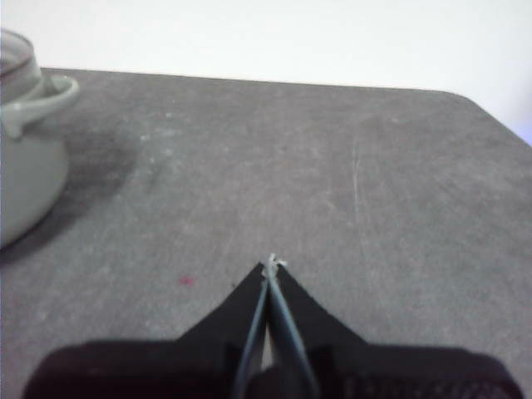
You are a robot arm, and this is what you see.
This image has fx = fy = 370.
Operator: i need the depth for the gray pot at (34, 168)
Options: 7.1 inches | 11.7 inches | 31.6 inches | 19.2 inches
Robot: 11.7 inches
